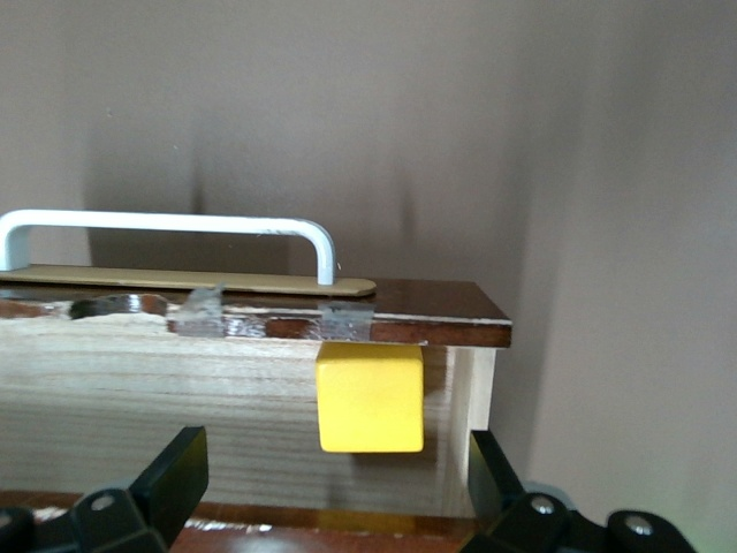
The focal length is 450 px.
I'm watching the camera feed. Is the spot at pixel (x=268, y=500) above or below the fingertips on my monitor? The spot at pixel (x=268, y=500) appears below the fingertips in the photo.
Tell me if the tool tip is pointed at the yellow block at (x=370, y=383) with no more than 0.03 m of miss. yep
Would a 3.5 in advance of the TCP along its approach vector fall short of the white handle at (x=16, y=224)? nope
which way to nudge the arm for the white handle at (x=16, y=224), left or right Left, judging by the image.
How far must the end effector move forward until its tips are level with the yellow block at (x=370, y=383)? The yellow block at (x=370, y=383) is 0.042 m ahead.
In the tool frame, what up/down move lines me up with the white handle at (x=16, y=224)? It's 0.080 m up.
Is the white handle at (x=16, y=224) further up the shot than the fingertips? Yep.
